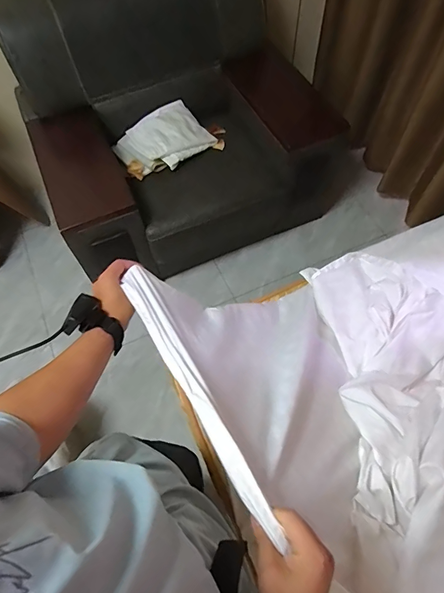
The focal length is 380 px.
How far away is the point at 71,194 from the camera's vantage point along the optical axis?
1717 millimetres

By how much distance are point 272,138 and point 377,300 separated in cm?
62.4

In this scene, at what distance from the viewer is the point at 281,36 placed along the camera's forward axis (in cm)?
201.7

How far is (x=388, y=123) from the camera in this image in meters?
1.64

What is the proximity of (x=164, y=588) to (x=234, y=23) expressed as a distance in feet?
5.77

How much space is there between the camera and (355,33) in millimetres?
1735

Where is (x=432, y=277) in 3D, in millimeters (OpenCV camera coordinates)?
(604, -55, 1100)

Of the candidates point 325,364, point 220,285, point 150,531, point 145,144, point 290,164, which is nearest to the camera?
point 150,531

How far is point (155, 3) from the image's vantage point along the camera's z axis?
1.45 metres

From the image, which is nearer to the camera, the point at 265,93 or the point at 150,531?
the point at 150,531

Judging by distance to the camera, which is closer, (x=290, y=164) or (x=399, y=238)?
(x=399, y=238)

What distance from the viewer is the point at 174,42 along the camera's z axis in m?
1.51

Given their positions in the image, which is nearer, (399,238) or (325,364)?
(325,364)

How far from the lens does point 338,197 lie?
182.2cm

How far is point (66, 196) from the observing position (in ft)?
5.61

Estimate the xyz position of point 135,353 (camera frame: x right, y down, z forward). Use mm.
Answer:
(-357, 235, 1573)

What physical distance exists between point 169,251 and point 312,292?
0.66 meters

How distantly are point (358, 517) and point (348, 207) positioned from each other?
148.5cm

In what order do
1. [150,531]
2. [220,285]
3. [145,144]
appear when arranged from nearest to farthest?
[150,531]
[145,144]
[220,285]

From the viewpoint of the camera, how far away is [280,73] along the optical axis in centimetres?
219.0

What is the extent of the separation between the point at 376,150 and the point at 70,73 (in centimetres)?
131.3

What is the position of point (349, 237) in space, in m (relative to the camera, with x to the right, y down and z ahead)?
(0.590, -0.271, 1.774)

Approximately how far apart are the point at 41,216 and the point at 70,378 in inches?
56.70
